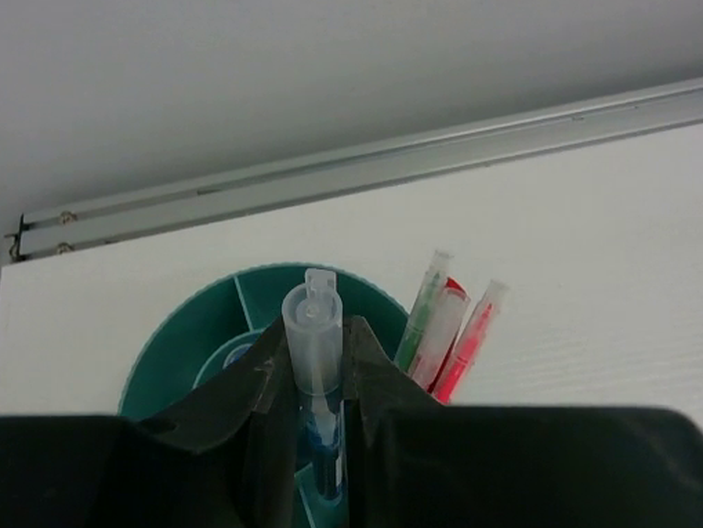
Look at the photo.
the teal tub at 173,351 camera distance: 10.4 inches
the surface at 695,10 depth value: 15.8 inches
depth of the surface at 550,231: 14.4 inches
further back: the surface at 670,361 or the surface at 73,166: the surface at 73,166
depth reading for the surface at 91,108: 15.0 inches
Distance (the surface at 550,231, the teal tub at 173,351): 10.0 inches
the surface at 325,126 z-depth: 17.2 inches
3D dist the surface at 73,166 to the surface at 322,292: 15.6 inches
